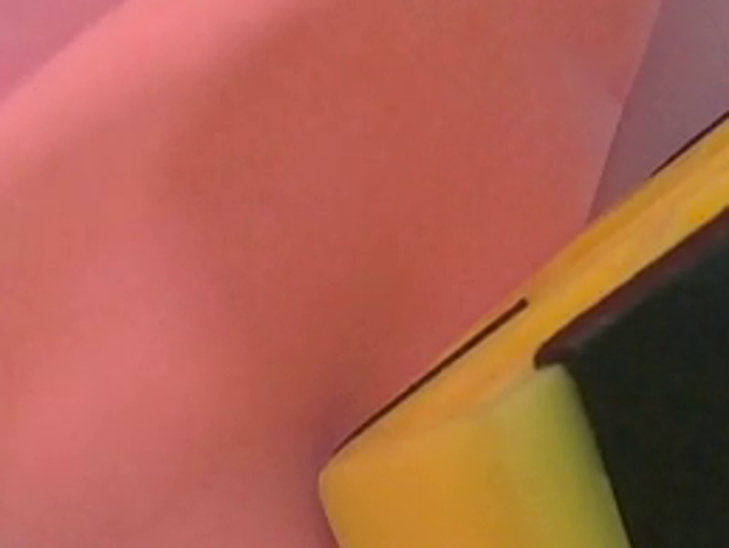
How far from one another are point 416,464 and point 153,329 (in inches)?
1.08

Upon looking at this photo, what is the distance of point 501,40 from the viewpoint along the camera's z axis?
0.323 feet

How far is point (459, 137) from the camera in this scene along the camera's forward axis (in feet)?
0.32

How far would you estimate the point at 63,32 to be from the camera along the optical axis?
3.23 inches

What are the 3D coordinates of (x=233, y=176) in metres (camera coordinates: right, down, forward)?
(-0.010, -0.007, 0.087)

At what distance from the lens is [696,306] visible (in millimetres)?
49

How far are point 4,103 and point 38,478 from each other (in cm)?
2.7

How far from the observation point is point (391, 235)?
0.09 meters

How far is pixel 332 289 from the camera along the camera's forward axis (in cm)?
9.1

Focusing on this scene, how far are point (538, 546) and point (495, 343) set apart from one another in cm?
2.0

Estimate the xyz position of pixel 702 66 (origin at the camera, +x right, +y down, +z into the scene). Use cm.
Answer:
(3.2, -1.9, 10.9)

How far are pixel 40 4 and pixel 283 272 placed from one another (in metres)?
0.03

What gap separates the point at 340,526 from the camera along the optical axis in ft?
0.28

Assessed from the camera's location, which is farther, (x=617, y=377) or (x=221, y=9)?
(x=221, y=9)

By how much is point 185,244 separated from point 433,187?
22mm

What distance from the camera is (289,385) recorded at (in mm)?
89

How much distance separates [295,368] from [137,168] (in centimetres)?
2.0

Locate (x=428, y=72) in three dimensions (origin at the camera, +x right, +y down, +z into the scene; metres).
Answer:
(0.005, -0.017, 0.095)

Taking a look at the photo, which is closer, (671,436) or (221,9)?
(671,436)

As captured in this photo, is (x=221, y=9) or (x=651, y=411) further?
(x=221, y=9)

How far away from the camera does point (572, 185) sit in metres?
0.10
